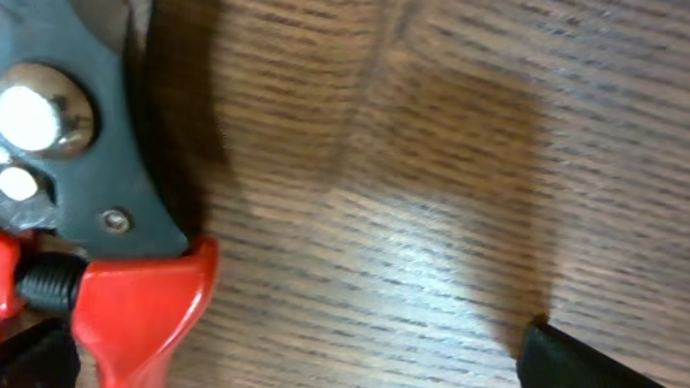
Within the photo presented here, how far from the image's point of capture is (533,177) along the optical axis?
81 millimetres

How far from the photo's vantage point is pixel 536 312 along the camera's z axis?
0.10 metres

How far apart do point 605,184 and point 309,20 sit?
0.187ft

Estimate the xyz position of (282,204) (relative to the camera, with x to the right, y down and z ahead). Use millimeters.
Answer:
(-11, 2, 82)

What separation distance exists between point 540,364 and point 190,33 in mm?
86

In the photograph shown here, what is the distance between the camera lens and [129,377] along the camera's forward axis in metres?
0.08

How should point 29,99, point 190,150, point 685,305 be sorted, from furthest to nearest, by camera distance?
point 685,305 > point 190,150 > point 29,99

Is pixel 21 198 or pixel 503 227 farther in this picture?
pixel 503 227

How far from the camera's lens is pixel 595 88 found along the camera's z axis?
0.07 metres

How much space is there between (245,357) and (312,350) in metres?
0.01

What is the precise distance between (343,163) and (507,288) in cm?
4.3

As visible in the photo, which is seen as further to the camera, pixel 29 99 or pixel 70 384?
pixel 70 384

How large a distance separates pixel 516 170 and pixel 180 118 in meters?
0.06

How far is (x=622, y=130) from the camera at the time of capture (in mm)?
77

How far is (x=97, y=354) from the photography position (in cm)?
7.7

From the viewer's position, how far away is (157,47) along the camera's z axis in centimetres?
6.6

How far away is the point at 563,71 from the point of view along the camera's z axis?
72 mm

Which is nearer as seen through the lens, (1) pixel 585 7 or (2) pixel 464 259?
(1) pixel 585 7

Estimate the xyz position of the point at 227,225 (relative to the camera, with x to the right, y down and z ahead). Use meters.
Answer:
(-0.022, 0.006, 0.083)

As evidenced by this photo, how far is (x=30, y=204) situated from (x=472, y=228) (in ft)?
0.24

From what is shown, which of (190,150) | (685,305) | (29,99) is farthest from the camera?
(685,305)

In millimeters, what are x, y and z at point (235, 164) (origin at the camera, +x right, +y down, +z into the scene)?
(-19, -5, 77)

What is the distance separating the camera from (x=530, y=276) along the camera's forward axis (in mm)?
93
